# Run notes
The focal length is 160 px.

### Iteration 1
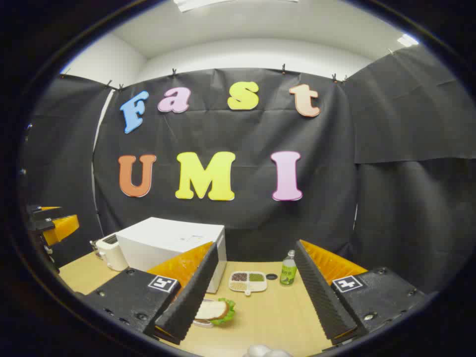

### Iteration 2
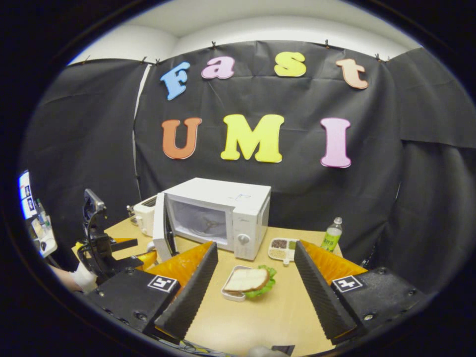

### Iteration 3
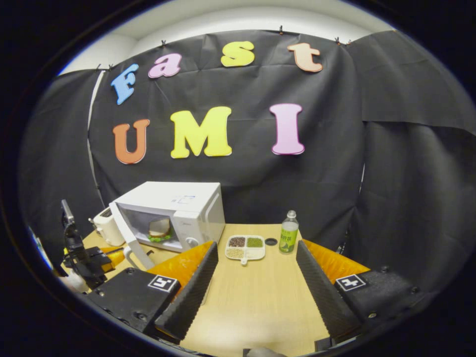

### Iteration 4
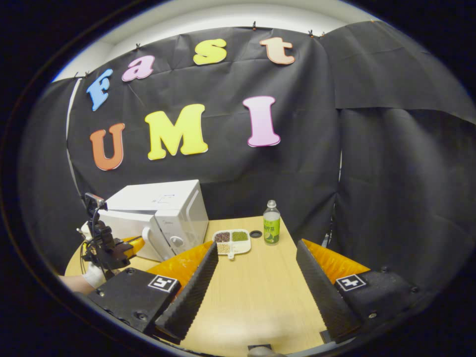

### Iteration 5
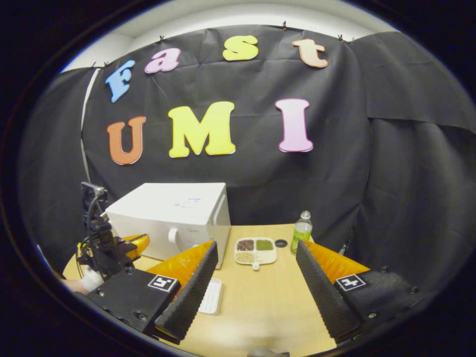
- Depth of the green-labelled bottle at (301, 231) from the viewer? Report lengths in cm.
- approximately 46.4 centimeters
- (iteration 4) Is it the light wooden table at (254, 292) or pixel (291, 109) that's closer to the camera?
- the light wooden table at (254, 292)
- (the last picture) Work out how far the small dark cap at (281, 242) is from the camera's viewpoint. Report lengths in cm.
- approximately 59.7 centimeters
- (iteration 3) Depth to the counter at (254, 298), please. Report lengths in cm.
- approximately 35.1 centimeters
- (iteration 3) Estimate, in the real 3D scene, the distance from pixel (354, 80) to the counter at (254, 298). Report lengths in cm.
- approximately 126.4 centimeters
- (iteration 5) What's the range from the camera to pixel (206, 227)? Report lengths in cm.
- approximately 39.8 centimeters
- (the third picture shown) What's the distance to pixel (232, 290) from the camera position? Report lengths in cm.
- approximately 38.6 centimeters
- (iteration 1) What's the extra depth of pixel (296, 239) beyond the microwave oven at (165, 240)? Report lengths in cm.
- approximately 32.0 centimeters
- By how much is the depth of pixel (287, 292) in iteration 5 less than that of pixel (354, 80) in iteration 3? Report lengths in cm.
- 21.2 centimeters
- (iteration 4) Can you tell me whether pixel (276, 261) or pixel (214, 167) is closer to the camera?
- pixel (276, 261)
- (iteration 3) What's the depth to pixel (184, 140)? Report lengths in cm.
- approximately 84.9 centimeters
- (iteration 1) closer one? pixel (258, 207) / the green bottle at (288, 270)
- the green bottle at (288, 270)
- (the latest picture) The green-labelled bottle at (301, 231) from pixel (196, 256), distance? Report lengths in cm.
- approximately 44.6 centimeters
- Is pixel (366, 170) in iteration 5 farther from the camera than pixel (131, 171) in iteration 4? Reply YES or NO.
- NO
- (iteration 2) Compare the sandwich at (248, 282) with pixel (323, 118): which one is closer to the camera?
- the sandwich at (248, 282)
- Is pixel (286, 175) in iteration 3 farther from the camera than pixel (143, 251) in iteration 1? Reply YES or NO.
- YES
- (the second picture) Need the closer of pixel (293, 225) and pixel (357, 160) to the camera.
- pixel (357, 160)
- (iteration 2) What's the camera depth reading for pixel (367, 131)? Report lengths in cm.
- approximately 61.9 centimeters
